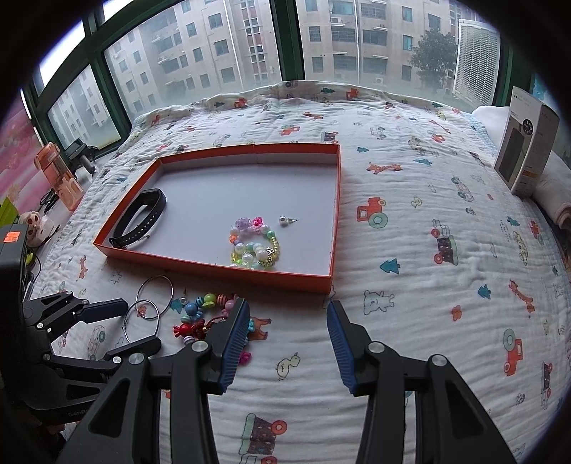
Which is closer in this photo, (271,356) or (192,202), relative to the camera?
(271,356)

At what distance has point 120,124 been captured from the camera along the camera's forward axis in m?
0.523

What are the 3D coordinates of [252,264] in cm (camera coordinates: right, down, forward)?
(-3.0, 1.5, 18.6)

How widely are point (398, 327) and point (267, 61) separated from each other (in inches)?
24.01

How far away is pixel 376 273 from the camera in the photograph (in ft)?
0.585

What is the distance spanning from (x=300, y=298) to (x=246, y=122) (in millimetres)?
391

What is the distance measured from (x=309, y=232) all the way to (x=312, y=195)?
54 millimetres

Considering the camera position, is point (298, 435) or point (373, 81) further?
point (373, 81)

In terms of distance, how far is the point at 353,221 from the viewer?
217 mm

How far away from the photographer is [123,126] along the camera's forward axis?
1.759 feet

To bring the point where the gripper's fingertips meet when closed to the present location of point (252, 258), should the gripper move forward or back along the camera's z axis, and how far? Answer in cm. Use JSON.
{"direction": "forward", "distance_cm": 5.8}

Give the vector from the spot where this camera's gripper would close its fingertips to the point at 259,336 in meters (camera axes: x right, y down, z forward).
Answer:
(-0.022, 0.032, 0.030)

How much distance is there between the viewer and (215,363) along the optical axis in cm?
7.0

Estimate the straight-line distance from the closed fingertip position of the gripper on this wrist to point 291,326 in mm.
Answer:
41

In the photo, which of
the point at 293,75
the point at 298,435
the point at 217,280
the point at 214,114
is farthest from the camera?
the point at 214,114

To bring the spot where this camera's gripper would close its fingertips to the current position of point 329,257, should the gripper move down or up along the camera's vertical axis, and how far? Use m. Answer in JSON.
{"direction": "up", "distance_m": 0.027}

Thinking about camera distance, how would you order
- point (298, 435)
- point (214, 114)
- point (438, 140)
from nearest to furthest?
point (298, 435) → point (438, 140) → point (214, 114)

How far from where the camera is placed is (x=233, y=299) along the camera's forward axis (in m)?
0.175

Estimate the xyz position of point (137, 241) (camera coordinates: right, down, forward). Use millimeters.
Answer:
(-198, -8, 242)

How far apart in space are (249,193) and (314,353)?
19.6cm

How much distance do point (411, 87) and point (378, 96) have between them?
0.373ft

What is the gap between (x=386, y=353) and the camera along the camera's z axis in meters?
0.070

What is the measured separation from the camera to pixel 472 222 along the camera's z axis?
0.194 m

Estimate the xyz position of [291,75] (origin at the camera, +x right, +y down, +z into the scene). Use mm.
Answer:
(11, -412, 410)

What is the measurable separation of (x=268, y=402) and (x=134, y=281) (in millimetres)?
192

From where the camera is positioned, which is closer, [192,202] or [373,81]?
[192,202]

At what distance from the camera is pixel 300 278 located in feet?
0.516
